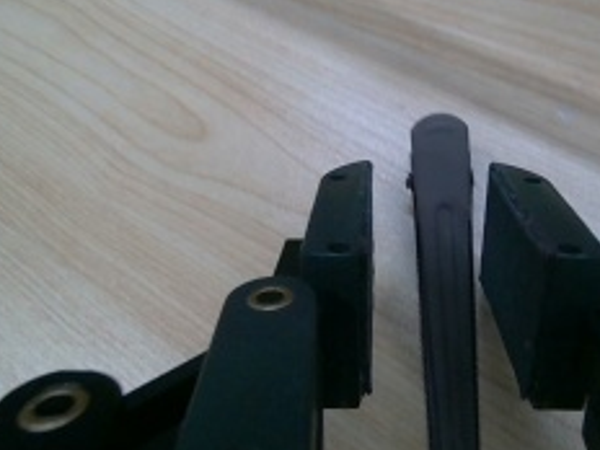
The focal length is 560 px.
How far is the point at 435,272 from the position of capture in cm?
9.2

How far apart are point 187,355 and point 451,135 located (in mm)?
69

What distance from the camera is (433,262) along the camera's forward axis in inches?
3.65

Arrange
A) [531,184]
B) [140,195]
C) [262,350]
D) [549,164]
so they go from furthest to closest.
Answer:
[140,195] → [549,164] → [531,184] → [262,350]

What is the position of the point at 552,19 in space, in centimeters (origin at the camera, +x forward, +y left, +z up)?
(13.5, -6.5, 5.3)

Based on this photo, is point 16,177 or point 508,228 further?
point 16,177

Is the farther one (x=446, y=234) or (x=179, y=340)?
(x=179, y=340)

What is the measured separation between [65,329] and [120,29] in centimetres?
8.8

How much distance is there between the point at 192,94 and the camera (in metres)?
0.151

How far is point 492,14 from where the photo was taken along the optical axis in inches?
5.51

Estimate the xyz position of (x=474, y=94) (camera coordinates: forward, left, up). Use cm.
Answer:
(13.0, -4.2, 3.2)

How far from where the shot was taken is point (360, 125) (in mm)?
134

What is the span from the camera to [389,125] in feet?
0.435

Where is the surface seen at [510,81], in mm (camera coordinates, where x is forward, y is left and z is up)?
(130, -51, 35)

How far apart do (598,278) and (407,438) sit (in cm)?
5.0

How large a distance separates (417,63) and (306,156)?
3.8 centimetres

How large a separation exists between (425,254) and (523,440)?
0.038m

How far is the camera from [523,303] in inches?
3.03

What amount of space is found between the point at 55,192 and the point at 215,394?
0.345 ft

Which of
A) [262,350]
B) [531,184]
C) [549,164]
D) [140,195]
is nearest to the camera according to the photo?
[262,350]

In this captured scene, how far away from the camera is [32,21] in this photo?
0.179 meters

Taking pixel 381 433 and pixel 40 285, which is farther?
pixel 40 285

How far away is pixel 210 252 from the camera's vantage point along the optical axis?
12.9 centimetres
